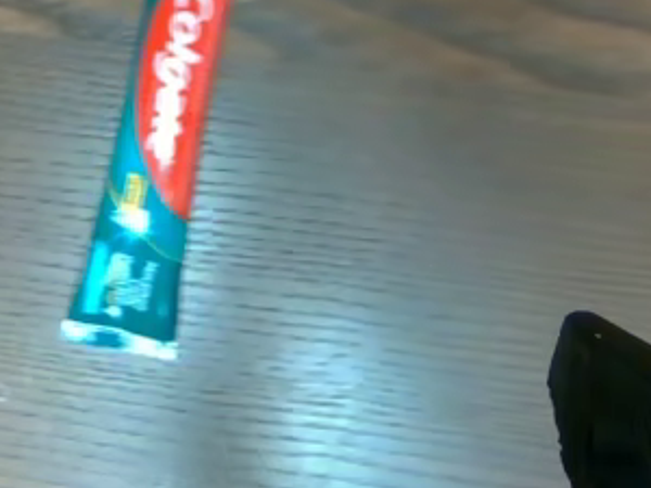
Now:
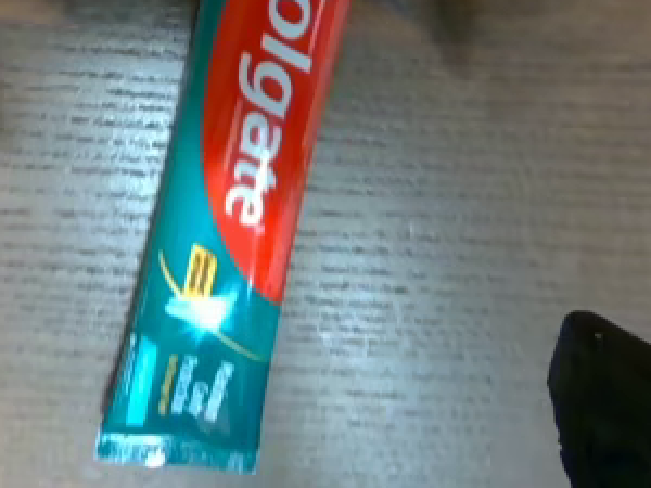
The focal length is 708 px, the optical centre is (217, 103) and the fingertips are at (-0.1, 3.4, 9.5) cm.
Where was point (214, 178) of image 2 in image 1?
[144, 129]
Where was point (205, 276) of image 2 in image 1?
[135, 193]
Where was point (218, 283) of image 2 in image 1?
[144, 199]
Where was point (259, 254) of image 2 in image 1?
[172, 182]
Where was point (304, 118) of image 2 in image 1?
[196, 91]
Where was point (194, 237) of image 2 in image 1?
[129, 166]
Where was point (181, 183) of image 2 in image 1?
[125, 133]
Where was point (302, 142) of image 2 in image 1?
[194, 107]
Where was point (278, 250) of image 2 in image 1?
[184, 180]
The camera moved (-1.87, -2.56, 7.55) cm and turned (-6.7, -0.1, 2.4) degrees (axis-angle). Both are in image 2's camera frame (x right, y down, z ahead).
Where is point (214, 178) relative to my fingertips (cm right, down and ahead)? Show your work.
Match in image 1: (144, 129)
Lens distortion: small
With the camera's turn undone = (144, 129) rotated by (6.7, 0.1, -2.4) degrees = (145, 49)
Disparity in y = 49 - 178 = -129 px
Pixels from centre = 49 - 103 = -54 px
Depth = (focal length * move down - pixels from centre * move ahead) / disparity = (708 * (-2.56) - (-54) * 7.55) / (-129) = (-1812.48 - (-407.7)) / (-129) = -1404.78 / (-129) = 10.9 cm
Right of the camera = (x - centre x) * depth / focal length = (214 - 217) * 10.9 / 708 = 0.0 cm
Down from the camera = (y - centre y) * depth / focal length = (178 - 103) * 10.9 / 708 = 1.2 cm
From the fingertips = (right, down, depth) - fingertips = (0.0, 1.2, 10.9) - (-0.1, 3.4, 9.5) = (0.1, -2.2, 1.4) cm
Is that point where the fingertips would close? no
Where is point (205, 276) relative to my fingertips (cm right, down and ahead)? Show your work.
Match in image 1: (135, 193)
Lens distortion: small
With the camera's turn undone = (135, 193) rotated by (6.7, 0.1, -2.4) degrees = (139, 113)
Disparity in y = 113 - 276 = -163 px
Pixels from centre = 113 - 103 = 10 px
Depth = (focal length * move down - pixels from centre * move ahead) / disparity = (708 * (-2.56) - 10 * 7.55) / (-163) = (-1812.48 - 75.5) / (-163) = -1887.98 / (-163) = 11.6 cm
Right of the camera = (x - centre x) * depth / focal length = (205 - 217) * 11.6 / 708 = -0.2 cm
Down from the camera = (y - centre y) * depth / focal length = (276 - 103) * 11.6 / 708 = 2.8 cm
From the fingertips = (right, down, depth) - fingertips = (-0.2, 2.8, 11.6) - (-0.1, 3.4, 9.5) = (-0.1, -0.6, 2.1) cm
Is that point where the fingertips would close? no
